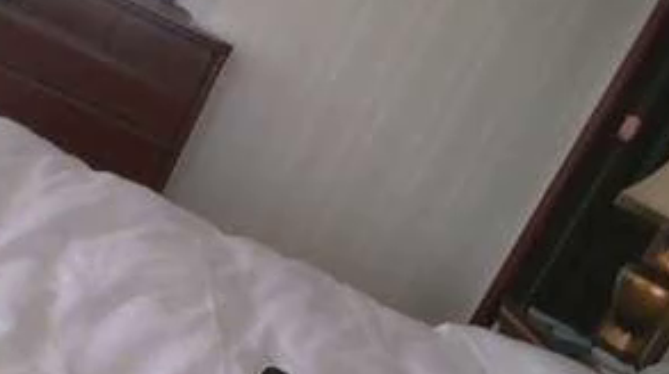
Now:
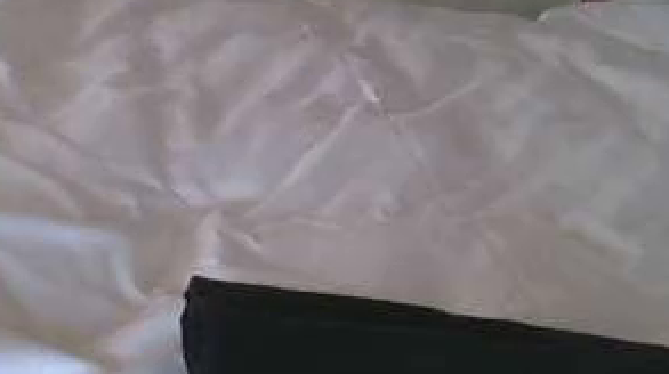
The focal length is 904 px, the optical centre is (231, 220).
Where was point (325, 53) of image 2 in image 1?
[214, 353]
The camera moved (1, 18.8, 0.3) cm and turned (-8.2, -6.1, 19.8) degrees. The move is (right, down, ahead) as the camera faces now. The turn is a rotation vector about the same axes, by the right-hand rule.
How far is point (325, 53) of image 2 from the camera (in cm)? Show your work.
Same point in image 1: (214, 353)
Lens distortion: small
Corrected for the turn = (214, 353) rotated by (8.2, 6.1, -19.8) degrees = (332, 207)
Shift in y = 207 - 53 = 154 px
Pixels from centre = 207 - 220 = -13 px
Depth = (focal length · move down - pixels from centre · move ahead) / shift = (904 · 18.8 - (-13) · 0.3) / 154 = (16995.2 - (-3.9)) / 154 = 16999.1 / 154 = 110.4 cm
